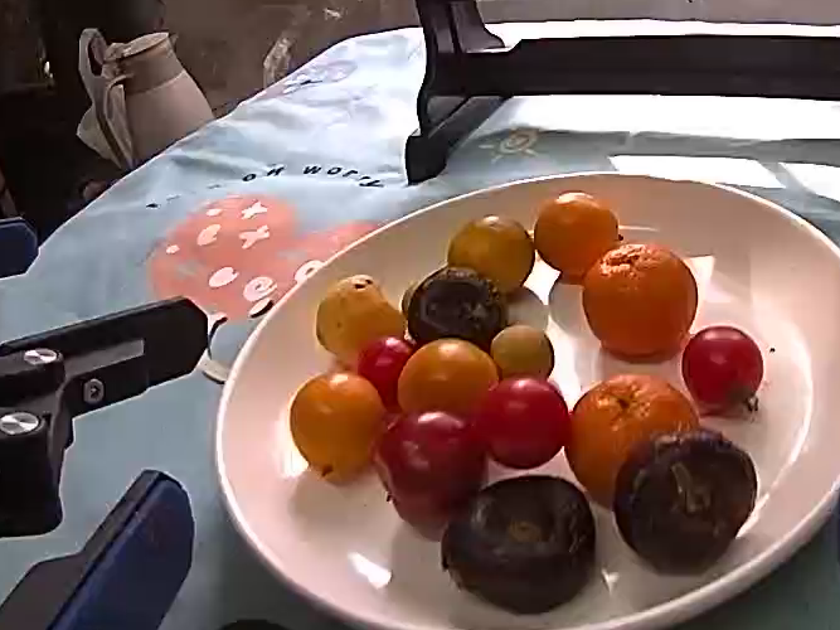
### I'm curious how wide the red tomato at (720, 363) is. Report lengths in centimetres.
3.0cm

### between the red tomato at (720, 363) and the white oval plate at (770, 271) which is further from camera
the white oval plate

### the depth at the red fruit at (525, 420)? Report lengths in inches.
9.4in

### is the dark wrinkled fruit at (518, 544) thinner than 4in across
yes

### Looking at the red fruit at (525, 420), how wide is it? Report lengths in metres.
0.030m

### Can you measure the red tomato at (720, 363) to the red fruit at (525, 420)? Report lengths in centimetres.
7.6cm

